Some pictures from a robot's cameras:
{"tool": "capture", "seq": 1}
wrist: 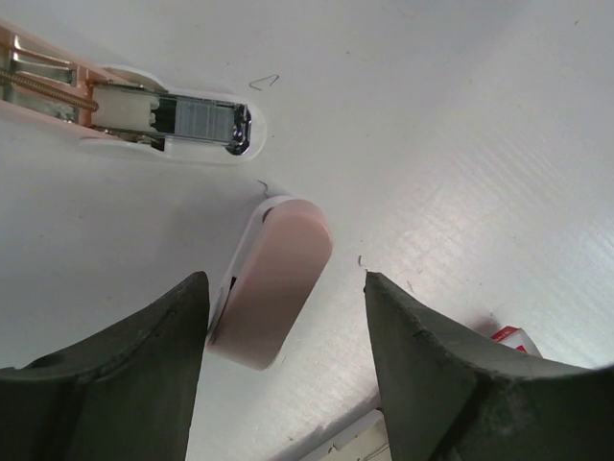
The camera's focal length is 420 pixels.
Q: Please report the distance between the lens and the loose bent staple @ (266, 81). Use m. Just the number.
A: 0.170
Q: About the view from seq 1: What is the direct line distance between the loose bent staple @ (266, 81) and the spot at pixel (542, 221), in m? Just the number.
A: 0.145
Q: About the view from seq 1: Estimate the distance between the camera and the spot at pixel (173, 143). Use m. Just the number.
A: 0.161
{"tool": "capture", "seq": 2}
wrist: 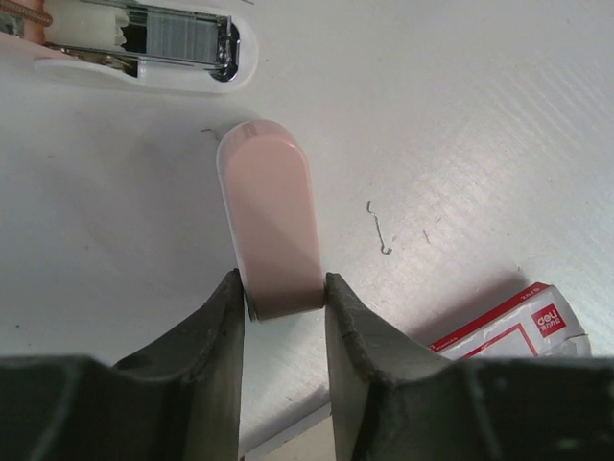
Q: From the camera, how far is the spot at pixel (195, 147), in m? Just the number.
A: 0.144
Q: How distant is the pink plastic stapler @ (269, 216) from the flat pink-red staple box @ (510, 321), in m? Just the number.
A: 0.108
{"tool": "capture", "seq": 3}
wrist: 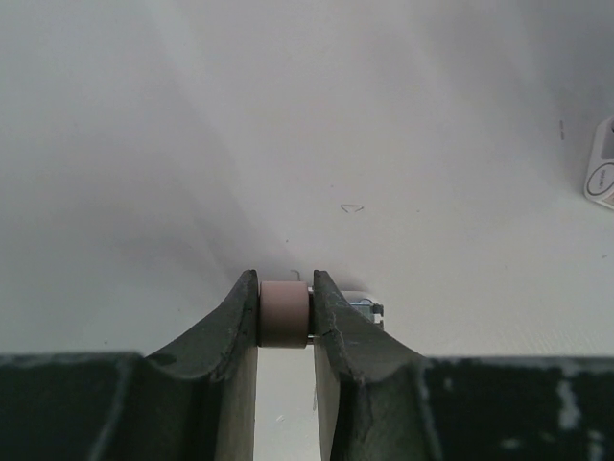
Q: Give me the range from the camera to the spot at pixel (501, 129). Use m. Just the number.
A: 0.257
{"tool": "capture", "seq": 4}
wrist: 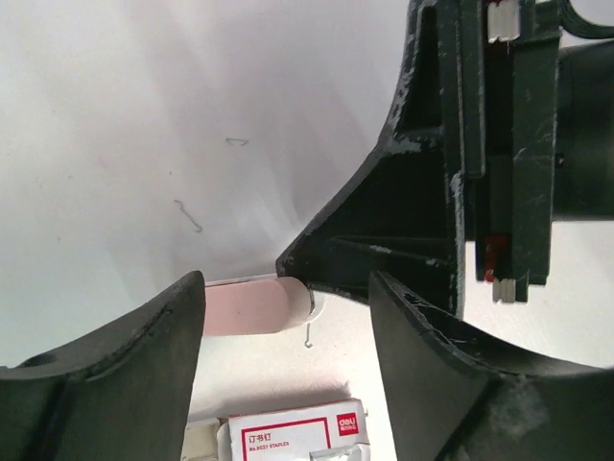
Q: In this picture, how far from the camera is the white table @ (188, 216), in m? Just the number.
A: 0.221
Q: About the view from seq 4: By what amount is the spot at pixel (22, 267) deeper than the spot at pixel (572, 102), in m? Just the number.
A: 0.081
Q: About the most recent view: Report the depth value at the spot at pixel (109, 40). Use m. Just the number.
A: 0.227
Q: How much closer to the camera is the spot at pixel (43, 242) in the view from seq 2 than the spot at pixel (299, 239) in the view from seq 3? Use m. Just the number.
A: 0.082
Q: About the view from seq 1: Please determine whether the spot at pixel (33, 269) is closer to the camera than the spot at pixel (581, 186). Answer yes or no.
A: yes
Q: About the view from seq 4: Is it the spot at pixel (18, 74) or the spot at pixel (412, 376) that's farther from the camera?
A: spot at pixel (18, 74)
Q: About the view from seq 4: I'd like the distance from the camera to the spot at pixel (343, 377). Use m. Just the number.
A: 0.225
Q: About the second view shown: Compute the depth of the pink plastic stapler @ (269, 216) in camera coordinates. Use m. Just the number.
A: 0.112
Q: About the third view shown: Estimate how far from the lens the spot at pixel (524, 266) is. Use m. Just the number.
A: 0.241
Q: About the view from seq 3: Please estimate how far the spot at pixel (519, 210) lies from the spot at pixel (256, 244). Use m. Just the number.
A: 0.157
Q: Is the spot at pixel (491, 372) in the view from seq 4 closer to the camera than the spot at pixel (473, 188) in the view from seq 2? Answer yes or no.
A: yes
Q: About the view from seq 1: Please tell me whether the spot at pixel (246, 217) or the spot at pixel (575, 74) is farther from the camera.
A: spot at pixel (575, 74)
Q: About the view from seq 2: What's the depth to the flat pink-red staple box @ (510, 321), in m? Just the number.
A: 0.160
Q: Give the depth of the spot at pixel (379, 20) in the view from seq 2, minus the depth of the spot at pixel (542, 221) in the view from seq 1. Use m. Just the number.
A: -0.051
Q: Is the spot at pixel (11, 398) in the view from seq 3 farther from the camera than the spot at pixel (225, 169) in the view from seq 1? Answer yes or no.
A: no
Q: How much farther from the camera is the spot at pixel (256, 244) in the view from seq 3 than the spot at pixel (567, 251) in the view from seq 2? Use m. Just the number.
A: 0.040
